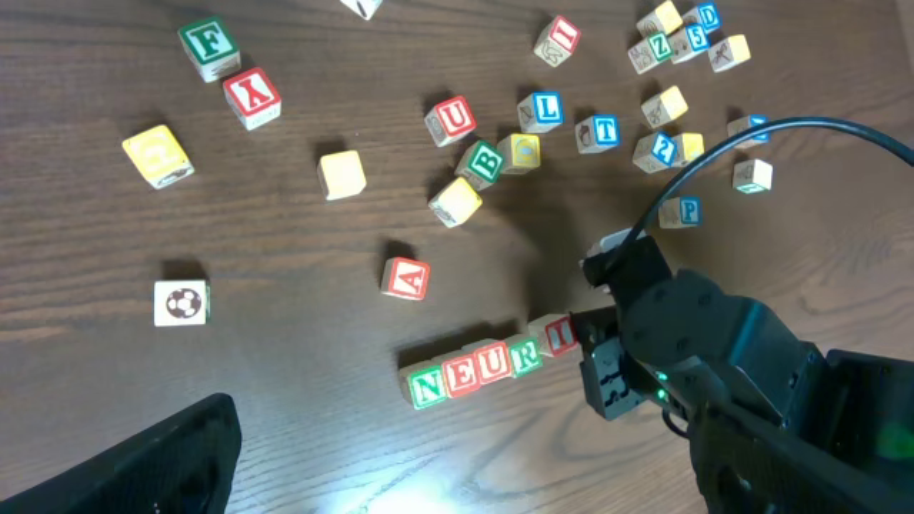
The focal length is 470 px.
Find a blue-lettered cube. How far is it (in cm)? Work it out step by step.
Location: (597, 136)
Endpoints: (575, 137), (619, 130)
Apparent size = √((619 - 575)² + (137 - 130)²) = 45 px
Physical size ≈ 4.3 cm
Distance from the camera = focal length · physical size / apparent size = 470 · 4.3 / 45 = 44.9 cm
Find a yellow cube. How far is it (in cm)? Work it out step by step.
Location: (340, 173)
Endpoints: (336, 153), (346, 196)
Apparent size = √((346 - 336)² + (196 - 153)²) = 44 px
Physical size ≈ 3.4 cm
Distance from the camera = focal length · physical size / apparent size = 470 · 3.4 / 44 = 36.3 cm
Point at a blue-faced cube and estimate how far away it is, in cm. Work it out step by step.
Location: (540, 114)
Endpoints: (518, 117), (562, 108)
Apparent size = √((562 - 518)² + (117 - 108)²) = 45 px
Physical size ≈ 4.2 cm
Distance from the camera = focal length · physical size / apparent size = 470 · 4.2 / 45 = 43.9 cm
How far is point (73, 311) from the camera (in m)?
0.319
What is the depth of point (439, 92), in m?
0.434
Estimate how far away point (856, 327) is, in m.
0.644
